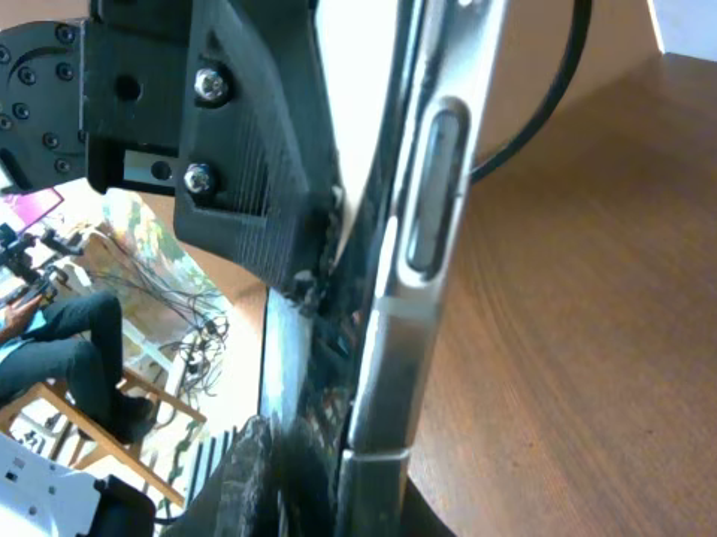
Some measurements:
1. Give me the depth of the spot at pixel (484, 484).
Around 0.390 m
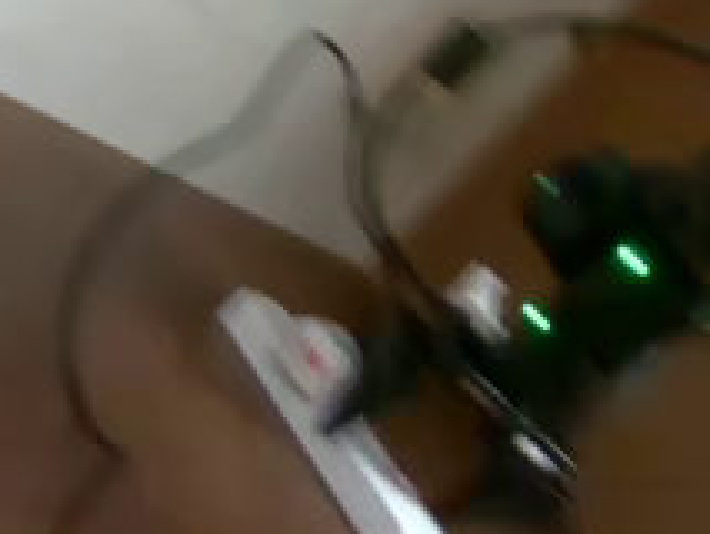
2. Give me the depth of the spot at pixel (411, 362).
Around 0.636 m
